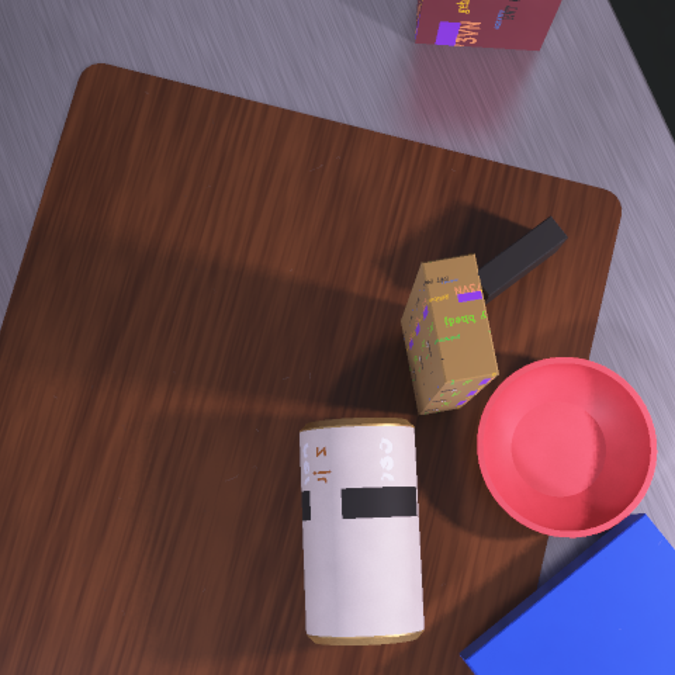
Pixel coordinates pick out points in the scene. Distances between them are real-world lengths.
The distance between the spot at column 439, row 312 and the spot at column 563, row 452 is 19.1 centimetres.
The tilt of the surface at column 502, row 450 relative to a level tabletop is 37 degrees.
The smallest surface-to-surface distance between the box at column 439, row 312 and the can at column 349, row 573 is 1.1 centimetres.
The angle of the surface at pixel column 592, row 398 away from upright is 51 degrees.
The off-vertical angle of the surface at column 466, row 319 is 90 degrees.
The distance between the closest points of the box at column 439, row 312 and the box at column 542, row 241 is 2.1 centimetres.
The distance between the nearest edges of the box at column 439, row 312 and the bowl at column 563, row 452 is 1.1 centimetres.
